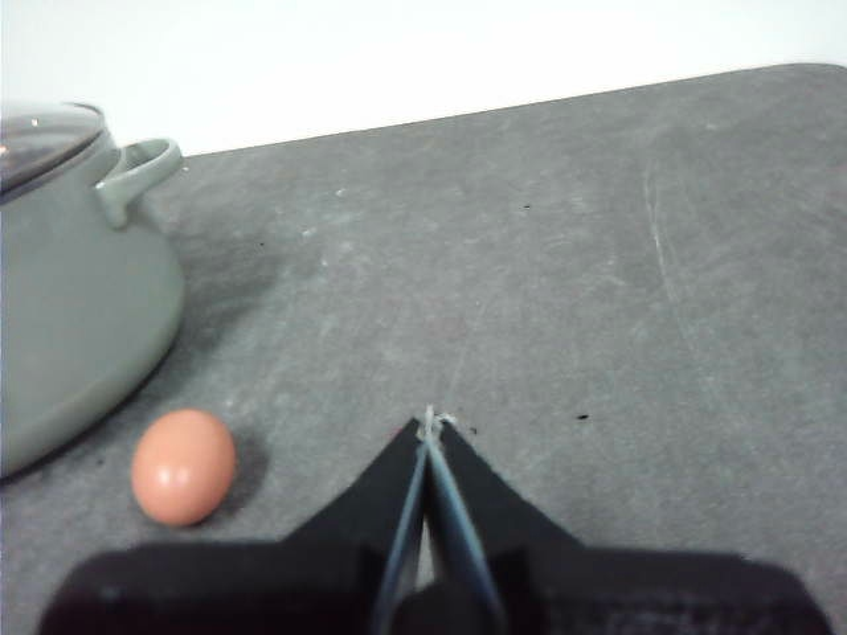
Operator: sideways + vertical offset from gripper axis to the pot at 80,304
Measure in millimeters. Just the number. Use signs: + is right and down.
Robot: -175, 30
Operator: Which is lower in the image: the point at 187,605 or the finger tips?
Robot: the point at 187,605
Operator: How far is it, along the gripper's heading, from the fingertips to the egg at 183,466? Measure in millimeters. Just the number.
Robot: 98
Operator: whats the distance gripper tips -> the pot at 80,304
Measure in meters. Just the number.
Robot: 0.242
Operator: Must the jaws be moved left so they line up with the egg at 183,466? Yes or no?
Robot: yes
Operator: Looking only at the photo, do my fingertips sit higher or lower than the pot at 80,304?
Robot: lower
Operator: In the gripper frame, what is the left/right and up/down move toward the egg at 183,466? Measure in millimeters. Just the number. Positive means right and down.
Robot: -106, 79
